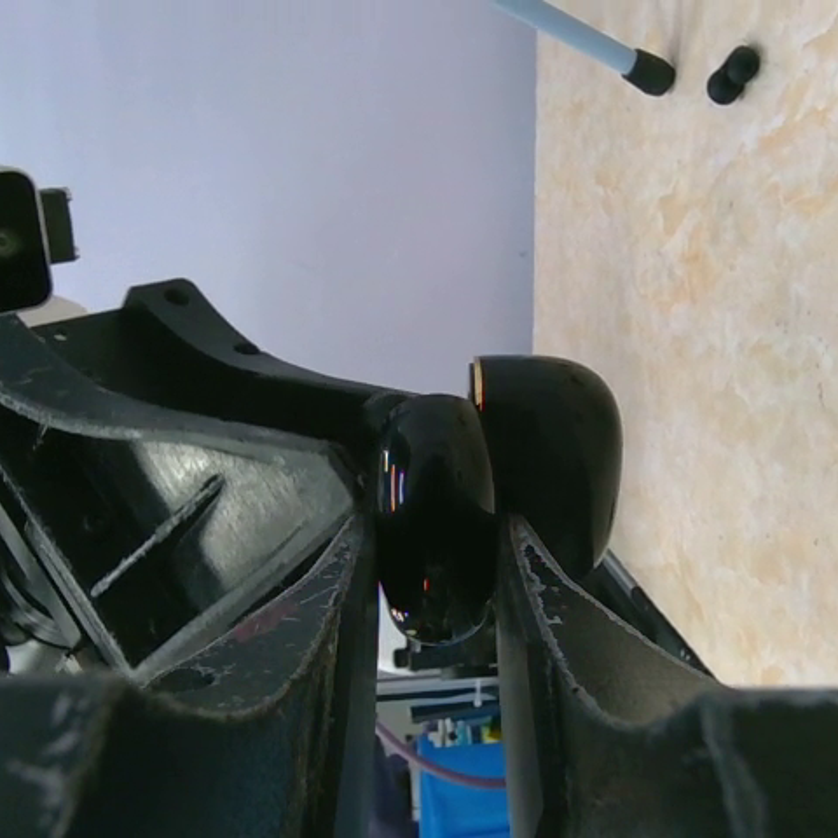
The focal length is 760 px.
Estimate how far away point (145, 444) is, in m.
0.171
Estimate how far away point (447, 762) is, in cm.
90.4
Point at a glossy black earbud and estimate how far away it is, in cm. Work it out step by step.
Position in the image: (543, 400)
Opposite edges: (533, 356), (584, 574)
Apparent size = √((584 - 533)² + (574 - 356)²) = 224 px
Real size ≈ 4.3 cm
Depth = focal length × real size / apparent size = 760 × 4.3 / 224 = 14.6 cm
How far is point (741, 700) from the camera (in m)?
0.037
